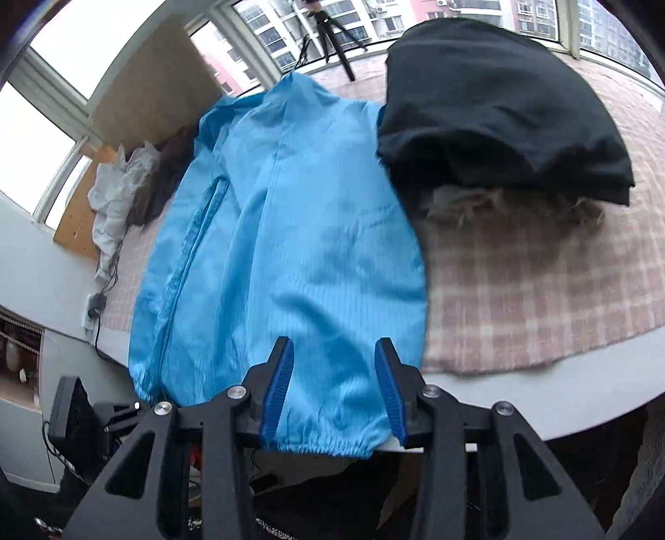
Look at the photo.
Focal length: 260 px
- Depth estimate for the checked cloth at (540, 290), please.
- Somewhere near 174 millimeters.
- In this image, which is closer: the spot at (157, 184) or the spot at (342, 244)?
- Looks like the spot at (342, 244).
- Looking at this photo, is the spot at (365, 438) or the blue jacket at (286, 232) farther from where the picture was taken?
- The blue jacket at (286, 232), by depth.
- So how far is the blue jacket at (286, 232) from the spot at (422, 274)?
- roughly 167 millimeters
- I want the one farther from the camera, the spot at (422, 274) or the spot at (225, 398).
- The spot at (422, 274), by depth.
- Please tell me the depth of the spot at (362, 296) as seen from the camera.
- It's 241 millimeters away.
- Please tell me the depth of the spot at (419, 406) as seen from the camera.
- 71 millimeters.
